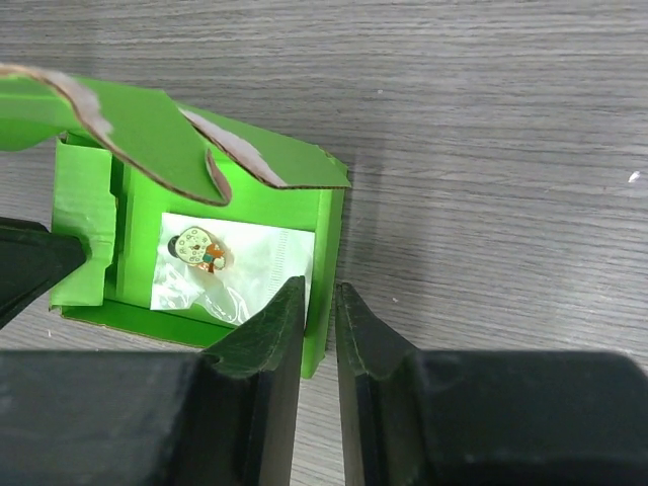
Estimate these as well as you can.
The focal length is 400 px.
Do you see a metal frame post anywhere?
No
distance from camera to pixel (119, 377)?
About 1.3 inches from the camera.
